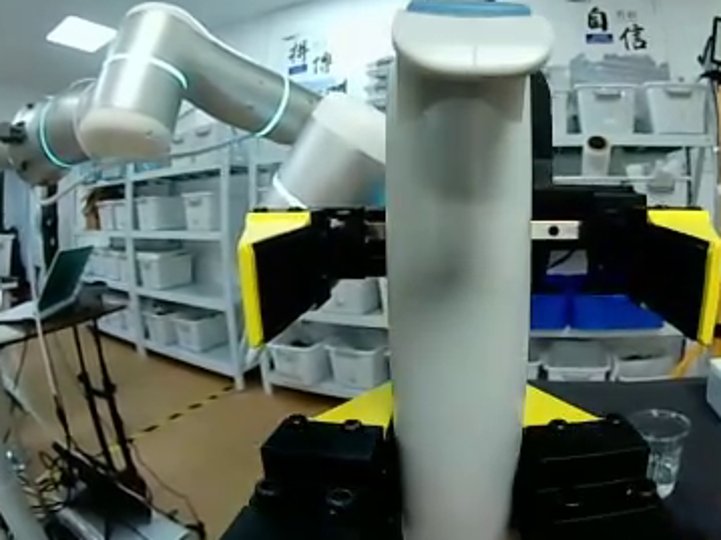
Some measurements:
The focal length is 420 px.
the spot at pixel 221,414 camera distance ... 218 cm
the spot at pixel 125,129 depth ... 41 cm
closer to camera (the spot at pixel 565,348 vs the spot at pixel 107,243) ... The spot at pixel 565,348
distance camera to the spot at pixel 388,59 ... 189 cm
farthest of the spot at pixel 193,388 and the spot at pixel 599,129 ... The spot at pixel 193,388
